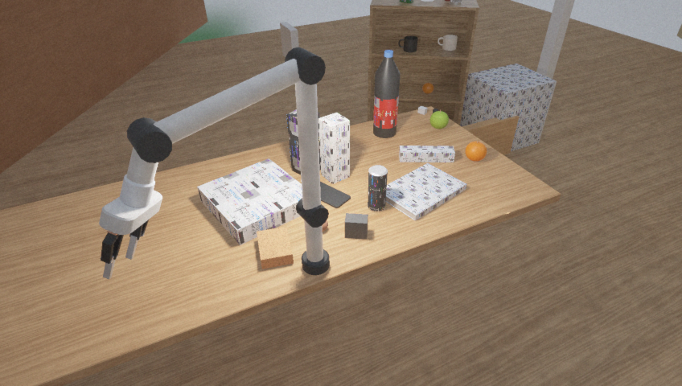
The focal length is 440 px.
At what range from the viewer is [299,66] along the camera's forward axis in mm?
782

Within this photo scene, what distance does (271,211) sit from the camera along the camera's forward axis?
1.22 meters

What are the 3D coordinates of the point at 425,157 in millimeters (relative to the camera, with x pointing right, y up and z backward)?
(285, 121, -1497)

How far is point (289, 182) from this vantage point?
1326 millimetres

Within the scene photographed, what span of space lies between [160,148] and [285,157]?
864mm

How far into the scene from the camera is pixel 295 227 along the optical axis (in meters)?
1.25

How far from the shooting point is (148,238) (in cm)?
121.8

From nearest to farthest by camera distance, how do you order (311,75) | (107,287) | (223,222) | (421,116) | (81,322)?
1. (311,75)
2. (81,322)
3. (107,287)
4. (223,222)
5. (421,116)

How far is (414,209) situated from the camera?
1272mm

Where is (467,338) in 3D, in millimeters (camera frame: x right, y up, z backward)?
(543, -622, -1889)

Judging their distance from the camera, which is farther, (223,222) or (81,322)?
(223,222)

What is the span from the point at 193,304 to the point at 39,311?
35.3 cm

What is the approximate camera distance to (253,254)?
1.16m

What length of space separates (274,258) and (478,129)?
2075 millimetres

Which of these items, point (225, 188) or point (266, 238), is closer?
point (266, 238)

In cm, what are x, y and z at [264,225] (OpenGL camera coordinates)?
(-20.9, -9.0, -121.3)

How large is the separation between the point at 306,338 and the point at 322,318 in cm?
12.0

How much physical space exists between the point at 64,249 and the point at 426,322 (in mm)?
1425

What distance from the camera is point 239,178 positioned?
1.35m

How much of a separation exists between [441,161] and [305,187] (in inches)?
27.40

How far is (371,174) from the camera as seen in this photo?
4.025 feet

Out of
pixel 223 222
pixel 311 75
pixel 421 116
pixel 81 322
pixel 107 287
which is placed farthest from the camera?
pixel 421 116

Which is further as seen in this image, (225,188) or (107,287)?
(225,188)
